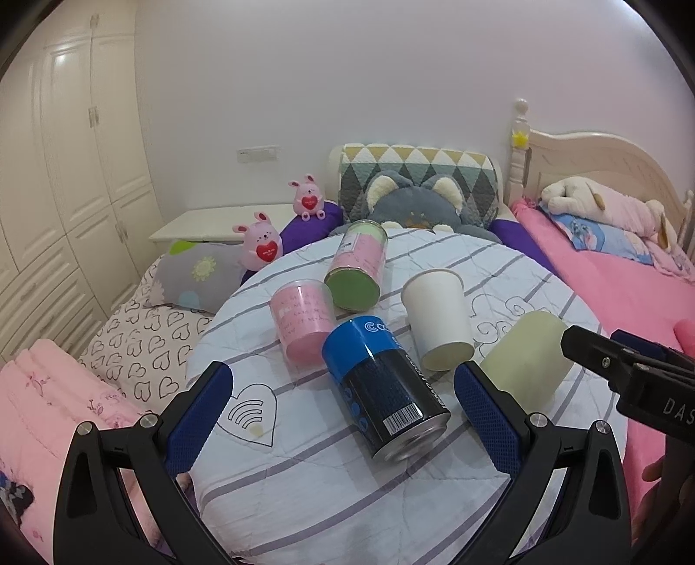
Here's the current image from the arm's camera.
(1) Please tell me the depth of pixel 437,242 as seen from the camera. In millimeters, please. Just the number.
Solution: 456
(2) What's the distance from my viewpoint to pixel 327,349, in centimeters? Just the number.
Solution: 21.9
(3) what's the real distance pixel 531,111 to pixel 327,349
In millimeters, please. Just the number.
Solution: 1325
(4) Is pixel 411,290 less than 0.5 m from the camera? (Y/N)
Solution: Y
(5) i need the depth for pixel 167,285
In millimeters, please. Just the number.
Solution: 1005
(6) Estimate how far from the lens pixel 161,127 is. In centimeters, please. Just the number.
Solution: 121.8
